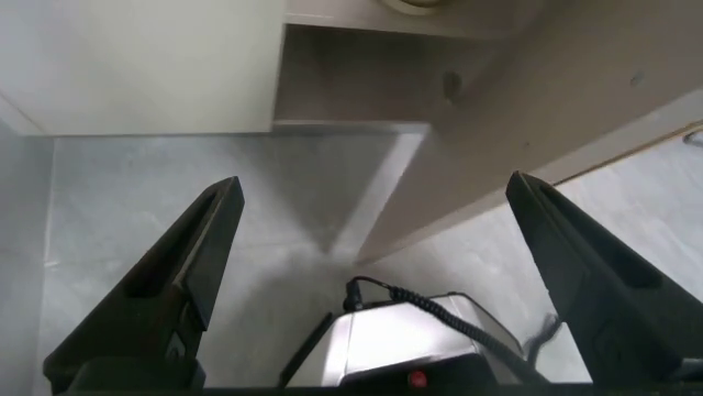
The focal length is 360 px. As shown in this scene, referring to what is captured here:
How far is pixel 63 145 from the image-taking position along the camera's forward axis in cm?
70.6

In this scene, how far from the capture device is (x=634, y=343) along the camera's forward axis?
8.0cm

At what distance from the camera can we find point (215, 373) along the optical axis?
697 millimetres

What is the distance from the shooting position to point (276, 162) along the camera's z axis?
2.667ft

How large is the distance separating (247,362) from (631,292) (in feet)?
2.469

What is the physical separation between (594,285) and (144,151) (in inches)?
32.43

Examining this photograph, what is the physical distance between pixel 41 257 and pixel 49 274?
0.034 meters

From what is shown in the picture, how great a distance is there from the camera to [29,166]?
62.7 centimetres

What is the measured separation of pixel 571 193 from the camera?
3.432 feet

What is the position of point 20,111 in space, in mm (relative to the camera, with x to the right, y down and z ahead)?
(-473, -127, 513)

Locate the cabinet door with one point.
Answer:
(571, 99)

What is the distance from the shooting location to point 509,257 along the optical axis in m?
0.925

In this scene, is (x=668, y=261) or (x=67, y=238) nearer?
(x=67, y=238)

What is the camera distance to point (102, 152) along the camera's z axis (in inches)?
28.37

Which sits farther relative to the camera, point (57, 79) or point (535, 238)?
point (57, 79)

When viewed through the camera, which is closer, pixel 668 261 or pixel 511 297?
pixel 511 297

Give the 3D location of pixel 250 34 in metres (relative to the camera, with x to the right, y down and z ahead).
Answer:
(-0.120, -0.200, 0.433)

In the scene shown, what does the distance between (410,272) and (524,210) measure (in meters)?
0.743

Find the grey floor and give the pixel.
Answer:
(220, 175)
